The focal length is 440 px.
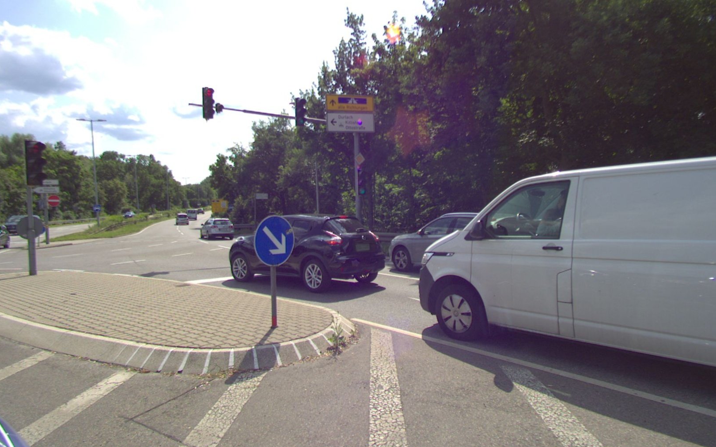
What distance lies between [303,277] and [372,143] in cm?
1631

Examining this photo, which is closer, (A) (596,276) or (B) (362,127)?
(A) (596,276)

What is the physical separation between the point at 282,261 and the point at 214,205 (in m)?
75.0

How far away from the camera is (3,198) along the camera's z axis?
5858 cm

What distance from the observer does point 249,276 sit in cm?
1018

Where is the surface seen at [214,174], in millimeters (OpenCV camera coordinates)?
(-18431, -6080, 56363)

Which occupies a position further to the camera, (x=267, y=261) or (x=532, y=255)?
(x=267, y=261)

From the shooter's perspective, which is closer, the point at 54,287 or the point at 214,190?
the point at 54,287

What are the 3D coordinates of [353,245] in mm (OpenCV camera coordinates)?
(-100, 420, 8717)

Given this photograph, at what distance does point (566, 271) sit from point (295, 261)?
117 inches

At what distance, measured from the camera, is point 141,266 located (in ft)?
48.5

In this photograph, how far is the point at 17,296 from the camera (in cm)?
821

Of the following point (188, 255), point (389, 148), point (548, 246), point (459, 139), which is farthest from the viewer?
point (389, 148)

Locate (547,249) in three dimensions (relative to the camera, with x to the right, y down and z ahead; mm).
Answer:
(1860, 253, 4369)

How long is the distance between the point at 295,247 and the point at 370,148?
19618 mm

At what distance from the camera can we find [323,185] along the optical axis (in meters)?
31.5

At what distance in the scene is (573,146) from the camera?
569 inches

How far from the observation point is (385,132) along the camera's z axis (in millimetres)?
22050

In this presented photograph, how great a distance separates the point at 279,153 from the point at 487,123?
954 inches

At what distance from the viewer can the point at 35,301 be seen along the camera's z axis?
24.9 ft

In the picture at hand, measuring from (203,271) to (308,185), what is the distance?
62.5 ft

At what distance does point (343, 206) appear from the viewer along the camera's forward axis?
34023mm

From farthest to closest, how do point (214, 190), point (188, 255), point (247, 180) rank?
1. point (214, 190)
2. point (247, 180)
3. point (188, 255)
